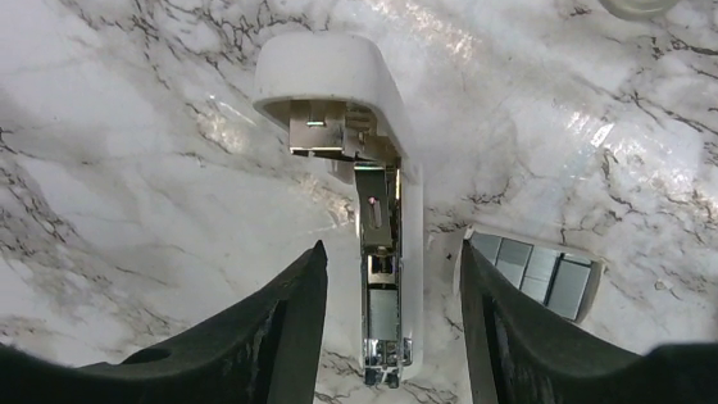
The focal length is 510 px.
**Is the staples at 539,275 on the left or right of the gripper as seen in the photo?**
Pretty sure it's right.

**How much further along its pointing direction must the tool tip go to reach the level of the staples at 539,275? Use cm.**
3.1 cm in the pointing direction.

